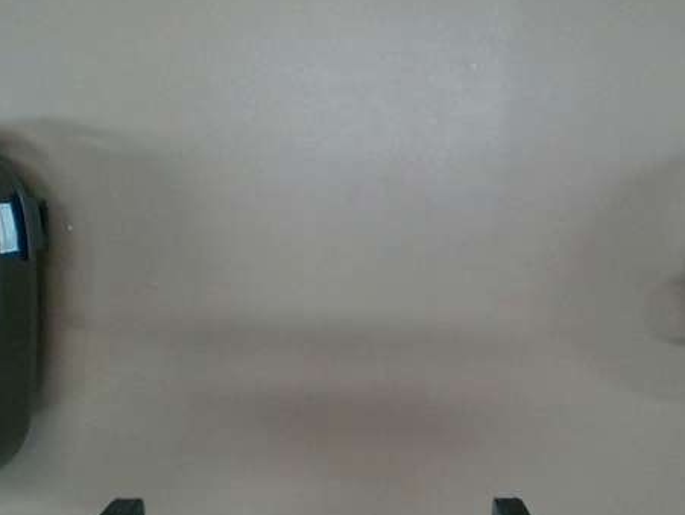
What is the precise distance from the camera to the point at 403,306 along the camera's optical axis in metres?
0.607

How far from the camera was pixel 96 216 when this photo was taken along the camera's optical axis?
2.029ft

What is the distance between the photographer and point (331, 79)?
589 mm

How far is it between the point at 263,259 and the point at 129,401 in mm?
218

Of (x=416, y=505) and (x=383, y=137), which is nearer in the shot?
(x=383, y=137)

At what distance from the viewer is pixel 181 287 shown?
2.036ft

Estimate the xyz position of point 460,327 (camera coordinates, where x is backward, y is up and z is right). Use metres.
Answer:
(-0.606, -0.073, 0.123)

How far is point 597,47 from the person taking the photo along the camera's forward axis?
1.868ft

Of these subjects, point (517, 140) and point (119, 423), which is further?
point (119, 423)

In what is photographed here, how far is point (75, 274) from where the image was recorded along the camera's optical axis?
62.7 cm

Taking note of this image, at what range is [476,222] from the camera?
0.594 m

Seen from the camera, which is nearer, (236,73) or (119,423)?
(236,73)

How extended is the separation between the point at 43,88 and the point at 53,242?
15.5cm

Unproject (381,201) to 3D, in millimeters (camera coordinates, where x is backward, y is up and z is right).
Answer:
(-598, 56, 40)

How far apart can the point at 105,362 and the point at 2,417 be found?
11.6cm

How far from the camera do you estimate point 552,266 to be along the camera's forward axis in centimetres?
59.4

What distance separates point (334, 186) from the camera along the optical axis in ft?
1.966

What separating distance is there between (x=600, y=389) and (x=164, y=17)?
58.2cm

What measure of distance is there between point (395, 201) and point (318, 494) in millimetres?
330

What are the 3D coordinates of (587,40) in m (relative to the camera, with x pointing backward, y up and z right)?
(-0.569, 0.209, 0.235)

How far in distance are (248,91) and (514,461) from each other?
0.474 meters
